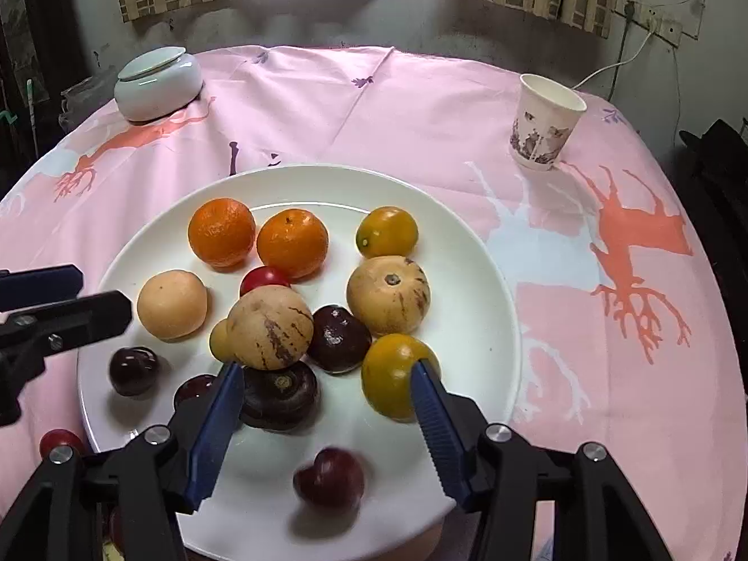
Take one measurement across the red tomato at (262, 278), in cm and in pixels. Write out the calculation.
Physical size ≈ 2.5 cm
Endpoints: (241, 283), (284, 275)
Size in pixels = √((284 − 241)² + (283 − 275)²) = 44 px
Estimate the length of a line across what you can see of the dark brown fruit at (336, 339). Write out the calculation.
Physical size ≈ 3.1 cm
Endpoints: (315, 361), (357, 319)
Size in pixels = √((357 − 315)² + (361 − 319)²) = 59 px
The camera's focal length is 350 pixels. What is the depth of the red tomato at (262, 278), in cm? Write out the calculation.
Distance = focal length × physical size ÷ size in pixels = 350 × 2.5 ÷ 44 = 19.9 cm
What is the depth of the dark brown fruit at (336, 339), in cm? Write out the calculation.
Distance = focal length × physical size ÷ size in pixels = 350 × 3.1 ÷ 59 = 18.4 cm
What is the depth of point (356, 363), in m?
0.17
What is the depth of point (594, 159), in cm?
29.8
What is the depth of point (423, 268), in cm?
22.0
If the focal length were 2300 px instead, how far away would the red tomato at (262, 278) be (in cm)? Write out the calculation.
Distance = focal length × physical size ÷ size in pixels = 2300 × 2.5 ÷ 44 = 130.7 cm
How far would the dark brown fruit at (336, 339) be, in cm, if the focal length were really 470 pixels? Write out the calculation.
Distance = focal length × physical size ÷ size in pixels = 470 × 3.1 ÷ 59 = 24.7 cm
